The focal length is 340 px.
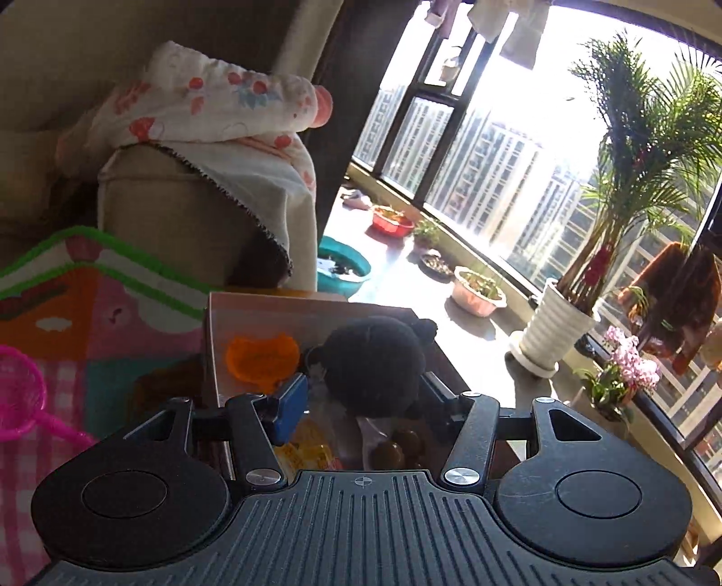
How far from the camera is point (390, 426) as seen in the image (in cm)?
25.5

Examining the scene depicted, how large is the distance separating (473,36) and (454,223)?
1.610 m

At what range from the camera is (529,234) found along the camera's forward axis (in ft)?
6.828

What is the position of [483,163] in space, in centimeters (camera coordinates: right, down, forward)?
(91.9, -101.1, 228.6)

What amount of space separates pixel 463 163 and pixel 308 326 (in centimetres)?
253.6

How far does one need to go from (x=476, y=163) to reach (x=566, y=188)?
2.477 feet

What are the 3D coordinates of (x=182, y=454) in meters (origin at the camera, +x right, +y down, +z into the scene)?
(-0.041, 0.036, 0.063)

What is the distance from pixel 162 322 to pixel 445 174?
8.751 feet

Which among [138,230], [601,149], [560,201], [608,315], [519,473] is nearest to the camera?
[519,473]

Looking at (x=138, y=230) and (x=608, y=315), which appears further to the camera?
(x=608, y=315)

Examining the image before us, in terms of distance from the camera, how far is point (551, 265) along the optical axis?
6.449 ft

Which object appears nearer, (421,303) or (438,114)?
(421,303)

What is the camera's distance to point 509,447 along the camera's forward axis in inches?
8.44

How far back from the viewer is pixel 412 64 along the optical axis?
2.682 meters

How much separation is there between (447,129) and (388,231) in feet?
3.341

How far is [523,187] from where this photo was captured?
2.068m

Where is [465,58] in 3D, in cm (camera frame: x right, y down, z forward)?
(82.3, -191.2, 210.7)

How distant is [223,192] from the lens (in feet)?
0.992

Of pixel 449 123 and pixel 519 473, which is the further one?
pixel 449 123

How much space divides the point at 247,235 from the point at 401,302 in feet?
4.469

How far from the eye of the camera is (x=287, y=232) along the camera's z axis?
13.19 inches

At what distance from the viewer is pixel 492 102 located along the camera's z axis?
83.75 inches

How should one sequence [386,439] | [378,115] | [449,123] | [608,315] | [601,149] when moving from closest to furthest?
[386,439] < [601,149] < [608,315] < [449,123] < [378,115]
